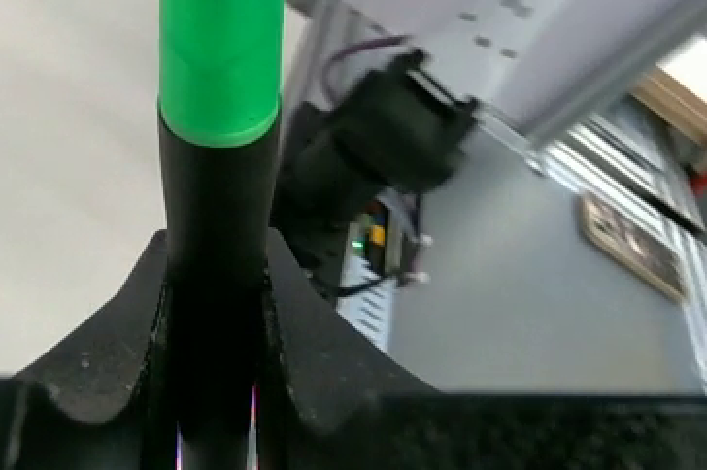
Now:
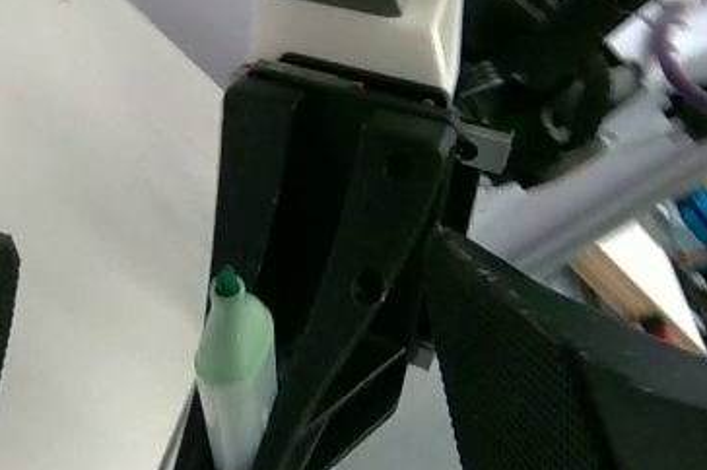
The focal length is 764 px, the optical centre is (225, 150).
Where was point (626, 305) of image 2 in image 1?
[699, 129]
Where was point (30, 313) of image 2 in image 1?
[31, 227]
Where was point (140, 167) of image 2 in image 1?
[139, 56]
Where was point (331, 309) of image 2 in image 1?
moved
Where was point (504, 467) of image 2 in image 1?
on the gripper
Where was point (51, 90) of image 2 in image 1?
out of view
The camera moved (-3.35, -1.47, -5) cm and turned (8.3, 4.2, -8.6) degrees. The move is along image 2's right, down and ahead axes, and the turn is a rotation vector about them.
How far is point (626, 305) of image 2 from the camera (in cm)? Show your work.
Match in image 1: (699, 129)
Lens distortion: small
Without the rotation = (699, 129) rotated by (-8.3, -4.2, 8.6) degrees = (620, 304)
Disparity in x = 620 - 626 = -6 px, too small to triangulate
Depth: about 113.6 cm
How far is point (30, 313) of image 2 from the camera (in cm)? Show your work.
Match in image 1: (31, 227)
Lens distortion: small
Without the rotation = (31, 227) rotated by (-8.3, -4.2, 8.6) degrees = (-53, 308)
Disparity in x = -53 - 30 = -83 px
Pixels from centre = -53 - 225 = -278 px
Depth = (focal length * move right - pixels from centre * move ahead) / disparity = (764 * (-3.35) - (-278) * (-5)) / (-83) = (-2559.4 - 1390) / (-83) = -3949.4 / (-83) = 47.6 cm
